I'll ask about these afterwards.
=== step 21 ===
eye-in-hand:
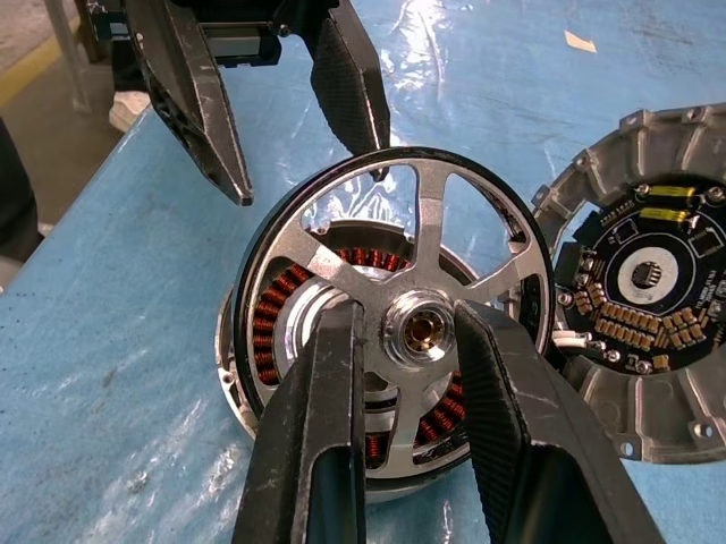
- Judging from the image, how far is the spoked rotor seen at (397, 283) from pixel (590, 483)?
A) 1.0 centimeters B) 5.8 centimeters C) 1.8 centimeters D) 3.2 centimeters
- B
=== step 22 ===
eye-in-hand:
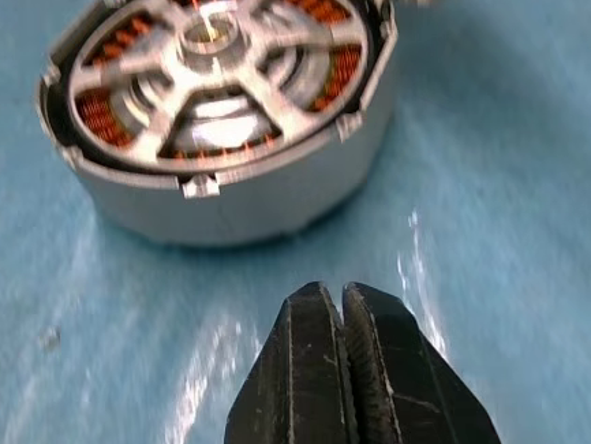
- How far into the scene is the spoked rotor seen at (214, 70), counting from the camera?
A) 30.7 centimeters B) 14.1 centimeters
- B
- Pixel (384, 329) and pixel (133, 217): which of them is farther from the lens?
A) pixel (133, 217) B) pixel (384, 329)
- A
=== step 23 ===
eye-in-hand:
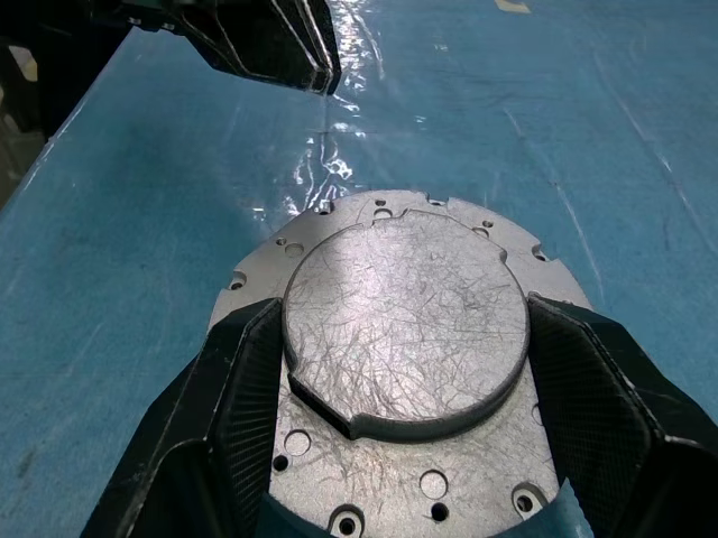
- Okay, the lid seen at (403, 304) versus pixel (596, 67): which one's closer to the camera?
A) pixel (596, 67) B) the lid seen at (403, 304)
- B
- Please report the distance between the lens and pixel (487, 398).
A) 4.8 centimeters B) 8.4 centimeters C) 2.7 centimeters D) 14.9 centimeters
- B
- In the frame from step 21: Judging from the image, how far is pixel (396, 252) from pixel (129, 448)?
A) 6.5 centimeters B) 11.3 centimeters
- B
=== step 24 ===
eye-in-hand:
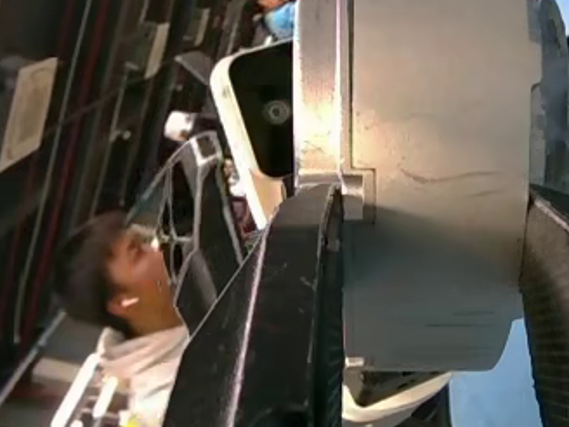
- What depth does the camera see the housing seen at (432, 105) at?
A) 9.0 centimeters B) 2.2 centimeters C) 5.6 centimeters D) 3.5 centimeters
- A
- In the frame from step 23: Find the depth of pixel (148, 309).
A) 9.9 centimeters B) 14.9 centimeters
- B
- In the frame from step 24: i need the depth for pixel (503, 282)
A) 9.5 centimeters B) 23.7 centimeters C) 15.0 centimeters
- A
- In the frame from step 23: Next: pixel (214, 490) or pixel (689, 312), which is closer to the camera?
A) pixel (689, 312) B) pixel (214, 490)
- B
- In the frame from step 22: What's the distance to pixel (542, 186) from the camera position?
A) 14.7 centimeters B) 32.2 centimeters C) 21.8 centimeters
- A
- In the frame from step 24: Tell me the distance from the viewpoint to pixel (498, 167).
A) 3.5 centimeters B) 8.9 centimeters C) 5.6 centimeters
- B
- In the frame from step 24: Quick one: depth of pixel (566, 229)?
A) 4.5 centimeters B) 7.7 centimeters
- B
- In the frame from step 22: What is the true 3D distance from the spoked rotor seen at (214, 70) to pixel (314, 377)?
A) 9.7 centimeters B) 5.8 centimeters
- A
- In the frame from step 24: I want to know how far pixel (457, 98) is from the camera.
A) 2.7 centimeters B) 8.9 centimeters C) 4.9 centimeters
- B
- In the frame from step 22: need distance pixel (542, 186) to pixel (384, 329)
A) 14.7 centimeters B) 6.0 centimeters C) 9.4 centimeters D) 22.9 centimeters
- C
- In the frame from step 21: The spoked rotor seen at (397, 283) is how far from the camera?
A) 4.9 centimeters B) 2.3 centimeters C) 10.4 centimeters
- C
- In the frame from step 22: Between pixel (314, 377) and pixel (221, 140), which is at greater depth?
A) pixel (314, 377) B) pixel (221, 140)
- B
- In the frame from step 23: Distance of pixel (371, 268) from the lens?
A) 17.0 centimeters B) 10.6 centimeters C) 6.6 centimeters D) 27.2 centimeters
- B
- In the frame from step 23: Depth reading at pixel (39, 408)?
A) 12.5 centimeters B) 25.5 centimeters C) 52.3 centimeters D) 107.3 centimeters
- A
